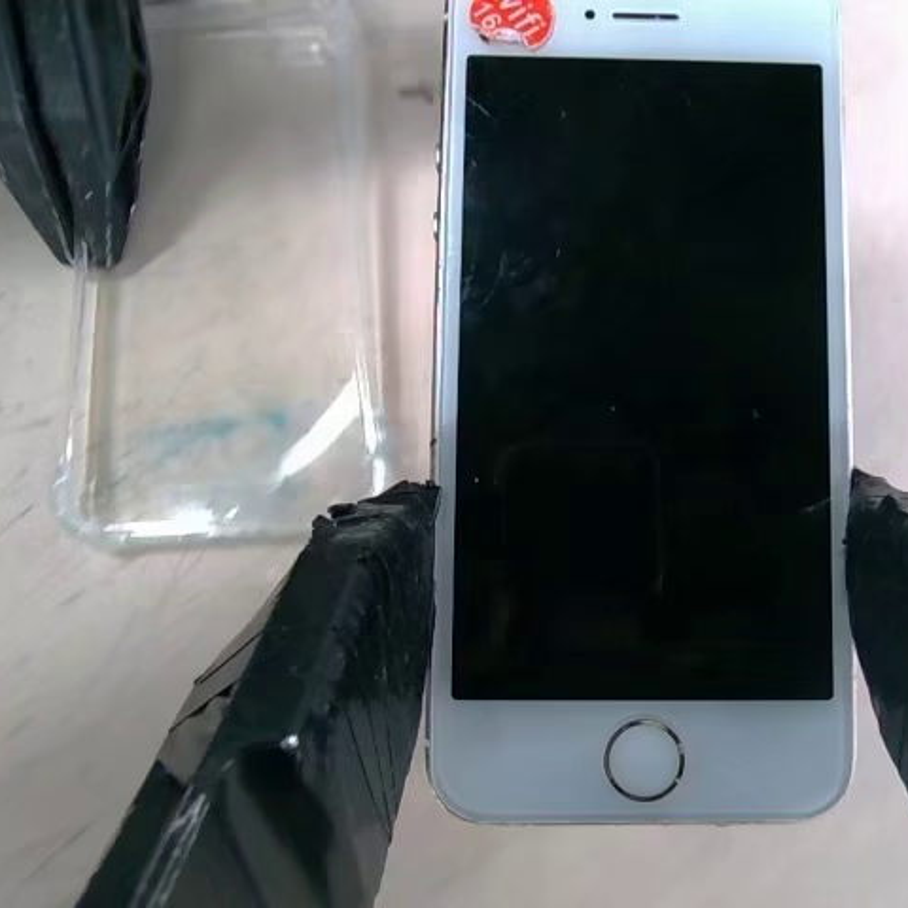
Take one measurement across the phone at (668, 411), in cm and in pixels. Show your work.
Actual size ≈ 5.3 cm
Edge pixels: (436, 411), (850, 411)
Size in pixels = 850 − 436 = 414 px
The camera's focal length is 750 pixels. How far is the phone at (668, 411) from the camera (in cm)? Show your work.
Distance = focal length × actual size ÷ size in pixels = 750 × 5.3 ÷ 414 = 9.6 cm
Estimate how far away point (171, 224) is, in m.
0.155
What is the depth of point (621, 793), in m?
0.091
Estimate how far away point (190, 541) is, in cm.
13.9
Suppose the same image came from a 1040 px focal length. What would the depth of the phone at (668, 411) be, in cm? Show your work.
Distance = focal length × actual size ÷ size in pixels = 1040 × 5.3 ÷ 414 = 13.3 cm
